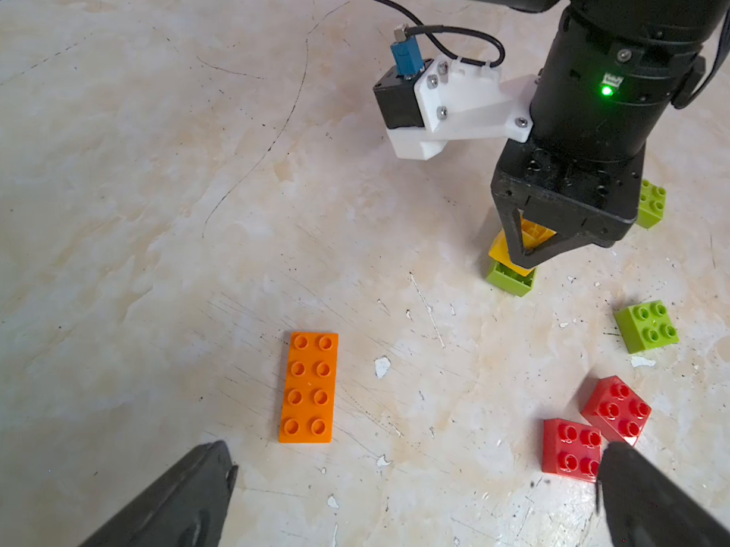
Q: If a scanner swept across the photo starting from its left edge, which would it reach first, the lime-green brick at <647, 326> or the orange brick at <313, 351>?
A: the orange brick
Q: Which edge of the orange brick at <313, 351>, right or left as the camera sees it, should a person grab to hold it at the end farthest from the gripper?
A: left
